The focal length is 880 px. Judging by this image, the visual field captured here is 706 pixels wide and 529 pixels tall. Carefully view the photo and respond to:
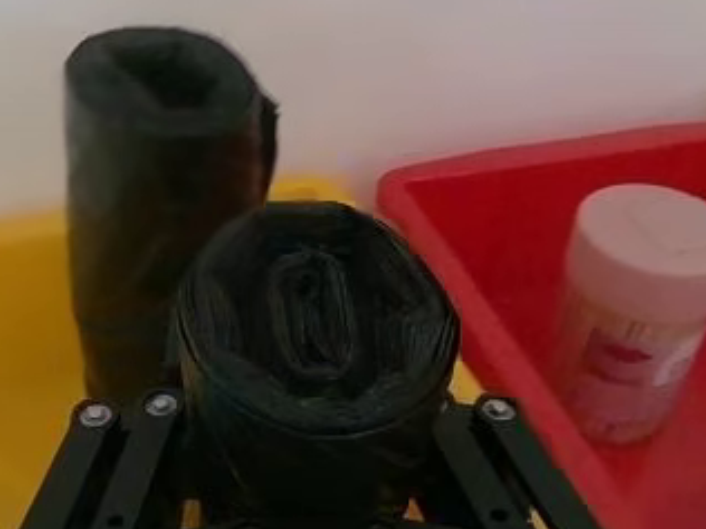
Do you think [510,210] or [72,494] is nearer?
[72,494]

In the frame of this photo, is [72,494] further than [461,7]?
No

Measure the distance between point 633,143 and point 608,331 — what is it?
0.11 metres

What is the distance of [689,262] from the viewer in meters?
0.30

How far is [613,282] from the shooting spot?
0.30 meters

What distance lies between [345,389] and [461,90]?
241 millimetres

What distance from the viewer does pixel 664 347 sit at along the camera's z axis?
31.1cm

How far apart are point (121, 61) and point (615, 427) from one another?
0.23 meters

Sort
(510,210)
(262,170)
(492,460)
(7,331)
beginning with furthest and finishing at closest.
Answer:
1. (510,210)
2. (7,331)
3. (262,170)
4. (492,460)

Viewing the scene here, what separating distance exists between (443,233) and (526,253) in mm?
45

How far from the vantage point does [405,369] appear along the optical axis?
0.14 meters

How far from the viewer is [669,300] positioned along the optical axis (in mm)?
298

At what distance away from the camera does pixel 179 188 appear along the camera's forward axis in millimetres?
192

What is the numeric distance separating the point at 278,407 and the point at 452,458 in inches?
1.48

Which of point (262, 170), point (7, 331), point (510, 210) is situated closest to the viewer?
point (262, 170)

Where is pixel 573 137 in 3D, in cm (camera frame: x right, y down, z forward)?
(9.7, -5.7, 40.1)

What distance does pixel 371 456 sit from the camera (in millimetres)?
131

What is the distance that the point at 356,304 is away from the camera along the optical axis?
0.14 m

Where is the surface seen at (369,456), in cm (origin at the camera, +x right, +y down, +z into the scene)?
(0.2, 2.8, 13.1)

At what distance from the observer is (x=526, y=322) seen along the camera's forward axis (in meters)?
0.39

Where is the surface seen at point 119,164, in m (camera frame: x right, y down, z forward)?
(-0.051, -0.022, 0.190)

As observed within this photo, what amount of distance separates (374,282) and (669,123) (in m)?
0.30
